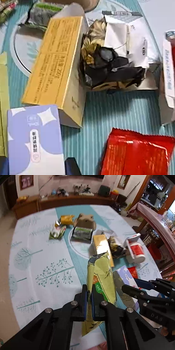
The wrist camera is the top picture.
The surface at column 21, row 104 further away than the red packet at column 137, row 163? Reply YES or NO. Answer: YES
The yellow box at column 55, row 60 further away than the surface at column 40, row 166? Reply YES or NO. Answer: YES
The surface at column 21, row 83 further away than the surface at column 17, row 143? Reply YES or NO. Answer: YES
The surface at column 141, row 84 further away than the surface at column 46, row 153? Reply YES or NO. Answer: YES
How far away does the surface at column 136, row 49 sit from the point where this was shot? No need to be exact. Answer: around 7 inches
